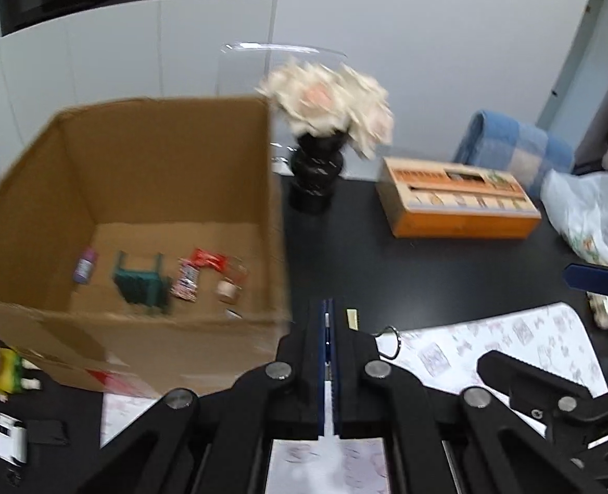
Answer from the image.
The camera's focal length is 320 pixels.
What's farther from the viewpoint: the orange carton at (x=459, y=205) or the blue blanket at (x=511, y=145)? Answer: blue blanket
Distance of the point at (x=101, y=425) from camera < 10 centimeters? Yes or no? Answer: no
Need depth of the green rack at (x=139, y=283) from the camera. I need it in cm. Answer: 33.7
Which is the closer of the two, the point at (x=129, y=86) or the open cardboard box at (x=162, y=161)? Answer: open cardboard box at (x=162, y=161)
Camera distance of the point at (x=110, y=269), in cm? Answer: 40.1
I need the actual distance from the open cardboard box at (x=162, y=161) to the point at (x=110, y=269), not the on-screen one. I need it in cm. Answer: 17.5
